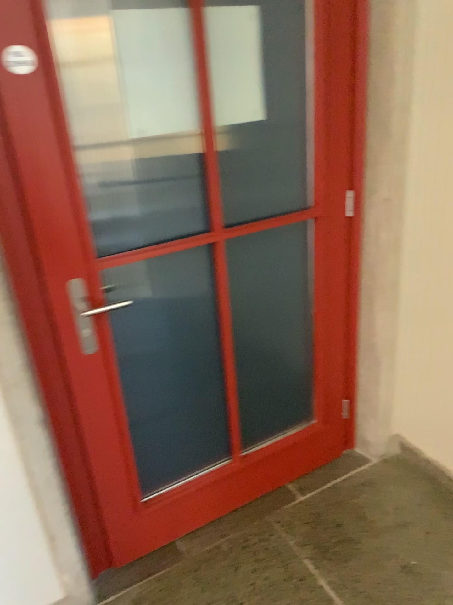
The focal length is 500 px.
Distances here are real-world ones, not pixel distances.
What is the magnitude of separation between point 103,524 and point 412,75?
177cm

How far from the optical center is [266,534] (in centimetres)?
181

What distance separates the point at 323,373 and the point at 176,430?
0.63 m

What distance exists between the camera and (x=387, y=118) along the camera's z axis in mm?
1615

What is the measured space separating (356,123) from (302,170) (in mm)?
233

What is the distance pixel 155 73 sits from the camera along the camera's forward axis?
1.32 m

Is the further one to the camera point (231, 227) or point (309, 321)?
point (309, 321)

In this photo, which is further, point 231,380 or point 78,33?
point 231,380

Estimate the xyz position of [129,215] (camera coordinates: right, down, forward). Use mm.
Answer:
(-267, -225, 1394)

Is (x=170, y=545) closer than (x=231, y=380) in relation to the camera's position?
No

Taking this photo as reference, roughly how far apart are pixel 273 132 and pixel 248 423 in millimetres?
1039

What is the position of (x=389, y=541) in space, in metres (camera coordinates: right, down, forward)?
(0.57, 0.86, 1.75)

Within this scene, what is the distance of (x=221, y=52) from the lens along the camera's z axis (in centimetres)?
139

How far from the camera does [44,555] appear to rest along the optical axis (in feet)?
4.86

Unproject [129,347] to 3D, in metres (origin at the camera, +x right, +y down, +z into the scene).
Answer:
(-0.29, 0.16, 1.53)

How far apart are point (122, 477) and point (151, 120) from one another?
3.62ft

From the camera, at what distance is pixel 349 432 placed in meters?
2.15

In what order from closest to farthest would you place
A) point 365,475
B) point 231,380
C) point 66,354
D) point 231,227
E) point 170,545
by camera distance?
point 66,354
point 231,227
point 231,380
point 170,545
point 365,475

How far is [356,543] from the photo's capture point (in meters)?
1.75

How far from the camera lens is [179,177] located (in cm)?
145

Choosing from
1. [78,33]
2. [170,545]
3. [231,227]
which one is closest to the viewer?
[78,33]

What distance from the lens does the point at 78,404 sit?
1.47 metres

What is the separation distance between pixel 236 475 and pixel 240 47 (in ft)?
4.79
